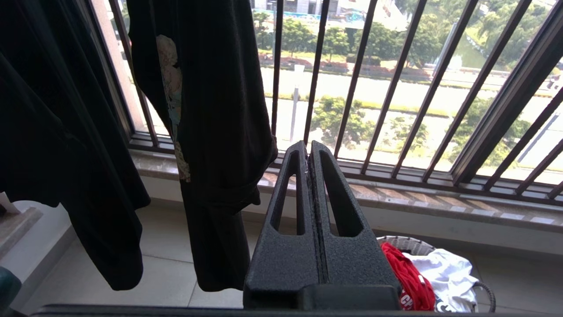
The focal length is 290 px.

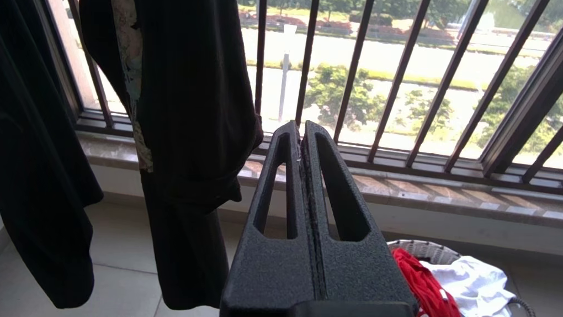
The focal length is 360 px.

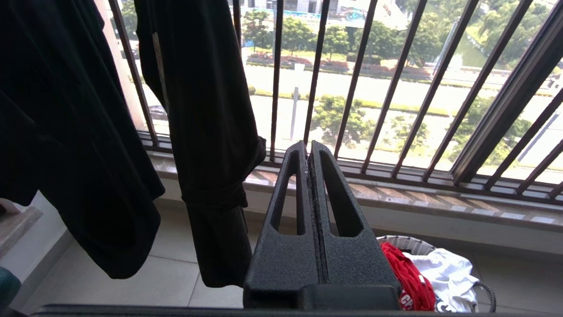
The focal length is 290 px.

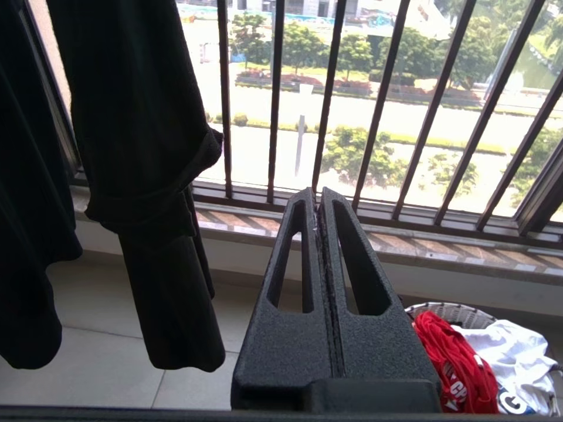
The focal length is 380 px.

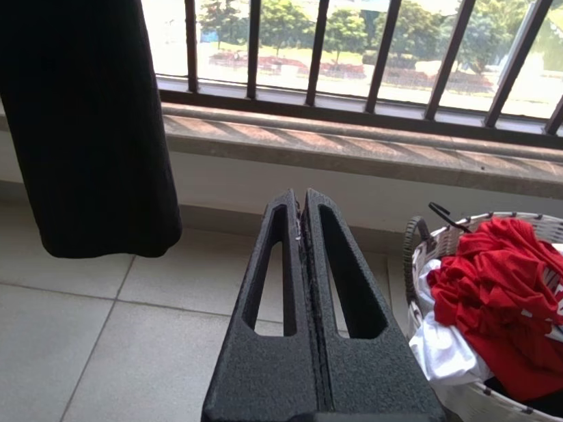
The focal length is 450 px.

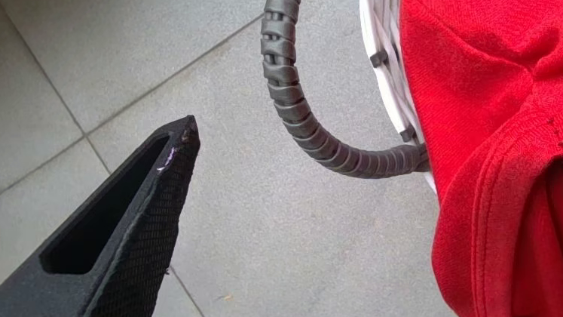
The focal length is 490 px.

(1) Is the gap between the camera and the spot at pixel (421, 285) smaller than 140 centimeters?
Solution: Yes.
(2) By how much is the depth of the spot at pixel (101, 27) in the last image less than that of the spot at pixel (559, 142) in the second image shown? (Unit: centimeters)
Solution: 37.6 centimeters.
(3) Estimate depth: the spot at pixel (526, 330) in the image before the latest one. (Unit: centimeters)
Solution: 55.0 centimeters.
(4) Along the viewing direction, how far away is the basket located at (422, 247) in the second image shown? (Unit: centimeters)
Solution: 104.1 centimeters.
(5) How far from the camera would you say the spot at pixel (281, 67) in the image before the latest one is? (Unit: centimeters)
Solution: 102.1 centimeters.
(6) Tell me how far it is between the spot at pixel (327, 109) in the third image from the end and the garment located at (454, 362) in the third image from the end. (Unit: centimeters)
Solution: 66.5 centimeters.
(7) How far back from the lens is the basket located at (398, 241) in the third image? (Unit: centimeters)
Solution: 102.7 centimeters.
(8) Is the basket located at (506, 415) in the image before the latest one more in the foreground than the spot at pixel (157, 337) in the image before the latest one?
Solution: Yes.
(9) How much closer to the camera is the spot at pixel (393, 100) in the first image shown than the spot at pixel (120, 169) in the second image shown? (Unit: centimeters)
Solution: 28.2 centimeters.
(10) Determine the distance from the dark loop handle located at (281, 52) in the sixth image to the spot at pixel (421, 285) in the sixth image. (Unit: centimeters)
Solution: 58.1 centimeters.
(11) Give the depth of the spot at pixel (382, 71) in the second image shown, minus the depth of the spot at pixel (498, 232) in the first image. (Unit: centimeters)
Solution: -17.0 centimeters.
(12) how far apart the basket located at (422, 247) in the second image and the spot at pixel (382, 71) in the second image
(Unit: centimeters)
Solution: 51.4 centimeters.
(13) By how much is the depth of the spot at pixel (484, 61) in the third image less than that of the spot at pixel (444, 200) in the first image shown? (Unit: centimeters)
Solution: 30.3 centimeters.
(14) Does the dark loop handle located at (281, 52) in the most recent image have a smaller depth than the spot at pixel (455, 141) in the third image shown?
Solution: Yes.
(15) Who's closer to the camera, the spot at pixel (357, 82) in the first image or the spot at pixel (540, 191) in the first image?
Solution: The spot at pixel (357, 82) in the first image.
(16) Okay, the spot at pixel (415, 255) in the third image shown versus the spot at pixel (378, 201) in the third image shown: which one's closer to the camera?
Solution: The spot at pixel (415, 255) in the third image shown.
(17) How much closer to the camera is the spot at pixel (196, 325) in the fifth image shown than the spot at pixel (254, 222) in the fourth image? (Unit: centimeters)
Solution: 28.9 centimeters.
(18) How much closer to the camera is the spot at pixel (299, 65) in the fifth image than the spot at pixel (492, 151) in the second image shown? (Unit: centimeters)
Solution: 20.5 centimeters.
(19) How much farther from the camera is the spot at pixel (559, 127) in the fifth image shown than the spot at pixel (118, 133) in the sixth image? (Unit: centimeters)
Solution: 19.4 centimeters.
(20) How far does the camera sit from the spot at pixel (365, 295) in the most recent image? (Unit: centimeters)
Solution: 72.2 centimeters.
